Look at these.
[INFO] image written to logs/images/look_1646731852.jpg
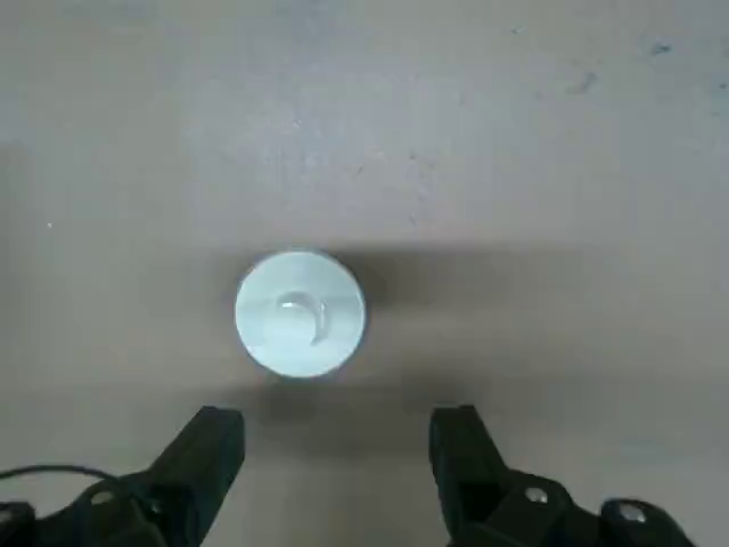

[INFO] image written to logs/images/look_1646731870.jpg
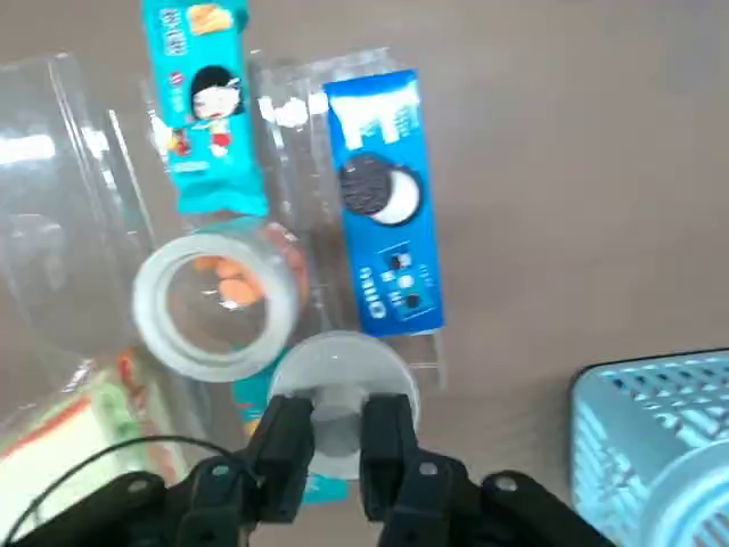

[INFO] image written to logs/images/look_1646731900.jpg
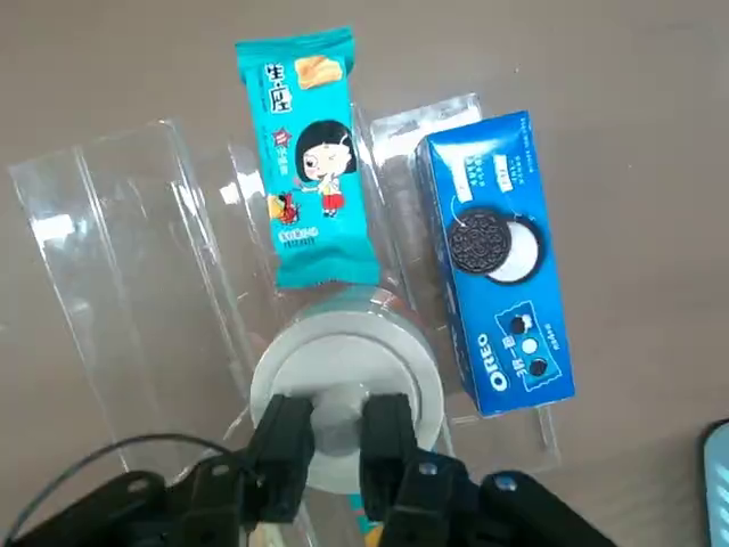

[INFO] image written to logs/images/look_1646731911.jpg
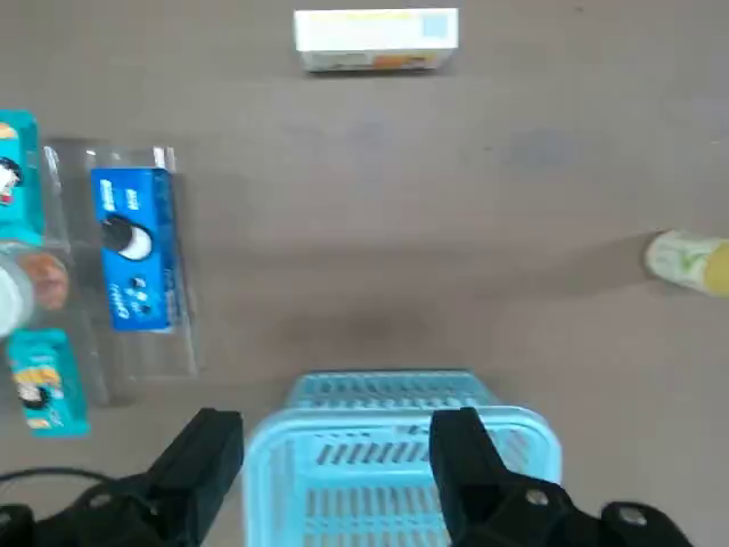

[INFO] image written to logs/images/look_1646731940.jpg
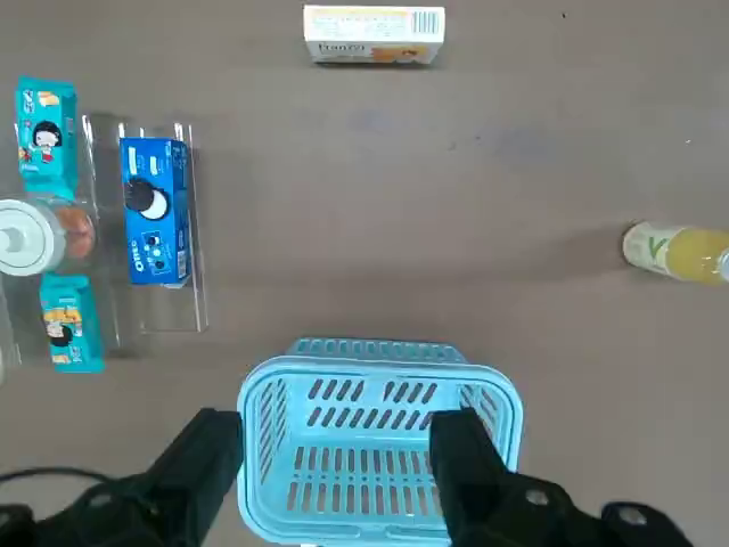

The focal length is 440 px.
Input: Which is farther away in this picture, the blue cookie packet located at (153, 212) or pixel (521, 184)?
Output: pixel (521, 184)
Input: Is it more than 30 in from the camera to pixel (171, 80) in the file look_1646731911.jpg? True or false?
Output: false
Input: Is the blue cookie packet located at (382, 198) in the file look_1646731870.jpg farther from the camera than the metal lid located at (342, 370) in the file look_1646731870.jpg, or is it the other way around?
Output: the blue cookie packet
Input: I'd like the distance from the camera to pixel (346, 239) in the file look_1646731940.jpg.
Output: 24.7 in
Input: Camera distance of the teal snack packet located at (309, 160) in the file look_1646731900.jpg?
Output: 8.2 in
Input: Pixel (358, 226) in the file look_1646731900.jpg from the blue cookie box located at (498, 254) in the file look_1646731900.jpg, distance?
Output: 3.6 in
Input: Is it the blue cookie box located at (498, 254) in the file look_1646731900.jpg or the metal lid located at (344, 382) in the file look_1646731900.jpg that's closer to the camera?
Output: the metal lid
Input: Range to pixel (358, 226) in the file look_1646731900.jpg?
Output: 8.5 in
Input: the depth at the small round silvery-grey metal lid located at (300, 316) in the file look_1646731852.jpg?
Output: 7.8 in
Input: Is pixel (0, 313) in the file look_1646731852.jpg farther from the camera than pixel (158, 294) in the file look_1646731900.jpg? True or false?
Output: false
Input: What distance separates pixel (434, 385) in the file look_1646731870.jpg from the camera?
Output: 16.7 in
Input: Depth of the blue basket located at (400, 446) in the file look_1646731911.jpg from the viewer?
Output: 25.0 in
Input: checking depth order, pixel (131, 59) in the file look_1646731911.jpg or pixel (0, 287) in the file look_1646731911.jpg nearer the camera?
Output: pixel (0, 287) in the file look_1646731911.jpg
